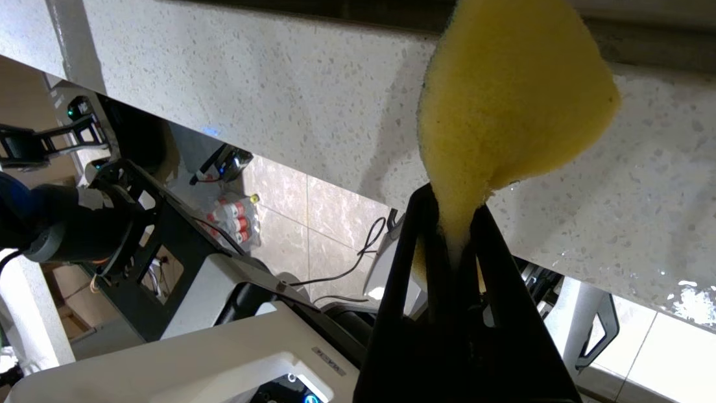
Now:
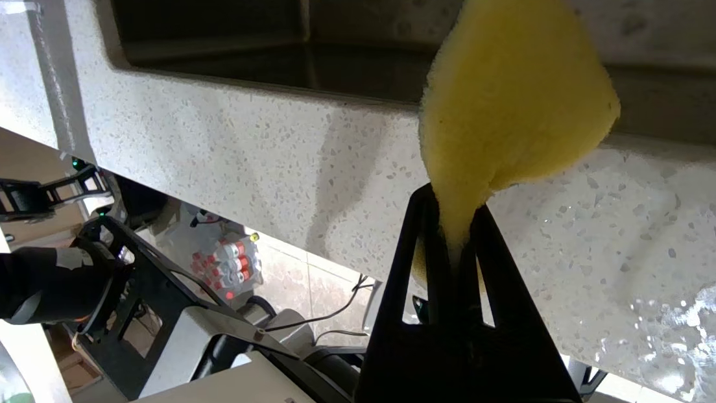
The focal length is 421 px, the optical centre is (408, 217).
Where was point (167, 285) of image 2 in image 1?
[189, 232]
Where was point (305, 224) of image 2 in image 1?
[361, 166]
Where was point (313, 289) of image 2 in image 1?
[312, 254]
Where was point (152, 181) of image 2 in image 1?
[188, 120]
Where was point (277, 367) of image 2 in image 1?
[301, 317]
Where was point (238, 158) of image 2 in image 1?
[292, 95]
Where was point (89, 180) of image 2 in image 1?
[85, 131]
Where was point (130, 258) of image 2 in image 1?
[149, 204]
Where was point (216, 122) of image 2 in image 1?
[271, 56]
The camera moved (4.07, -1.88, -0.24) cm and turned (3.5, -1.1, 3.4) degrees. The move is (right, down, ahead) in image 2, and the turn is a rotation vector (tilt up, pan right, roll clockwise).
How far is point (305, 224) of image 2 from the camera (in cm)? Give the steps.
Same point in image 1: (361, 166)
Lens distortion: small
Without the rotation = (361, 166) rotated by (-3.5, 1.1, -3.4) degrees = (367, 195)
Shift in x = 367 - 305 = 62 px
Pixels from centre = 367 - 408 = -41 px
Depth = (focal length * move right - pixels from centre * move ahead) / shift = (421 * 4.07 - (-41) * (-0.24)) / 62 = (1713.47 - 9.84) / 62 = 1703.63 / 62 = 27.5 cm
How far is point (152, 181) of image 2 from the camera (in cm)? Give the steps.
Same point in image 1: (188, 120)
Lens distortion: small
Without the rotation = (188, 120) rotated by (-3.5, 1.1, -3.4) degrees = (196, 160)
Shift in x = 196 - 152 = 44 px
Pixels from centre = 196 - 408 = -212 px
Depth = (focal length * move right - pixels from centre * move ahead) / shift = (421 * 4.07 - (-212) * (-0.24)) / 44 = (1713.47 - 50.88) / 44 = 1662.59 / 44 = 37.8 cm
